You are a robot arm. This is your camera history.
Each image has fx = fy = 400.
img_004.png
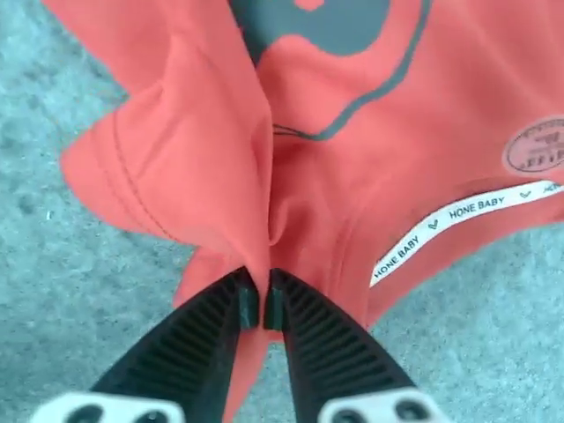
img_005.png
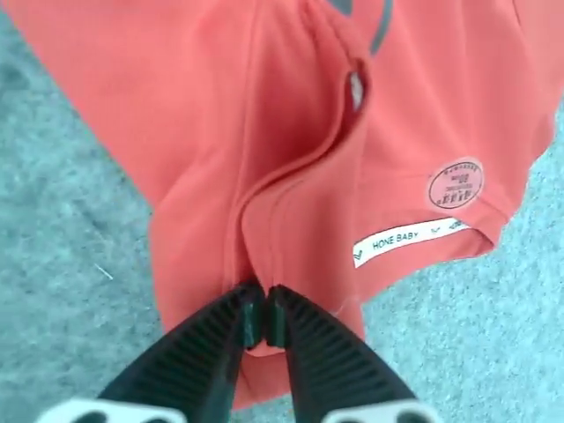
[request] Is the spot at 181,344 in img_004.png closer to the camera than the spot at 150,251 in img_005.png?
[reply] Yes.
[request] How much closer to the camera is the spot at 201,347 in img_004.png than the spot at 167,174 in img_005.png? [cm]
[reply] 3.4 centimetres.
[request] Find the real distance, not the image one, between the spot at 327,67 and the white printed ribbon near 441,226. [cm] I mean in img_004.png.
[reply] 8.5 centimetres.
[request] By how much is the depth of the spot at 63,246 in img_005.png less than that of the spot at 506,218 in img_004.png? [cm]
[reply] 5.0 centimetres.
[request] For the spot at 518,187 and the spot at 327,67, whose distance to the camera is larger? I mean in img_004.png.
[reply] The spot at 518,187.
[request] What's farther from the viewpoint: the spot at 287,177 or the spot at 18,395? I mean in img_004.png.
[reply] The spot at 18,395.
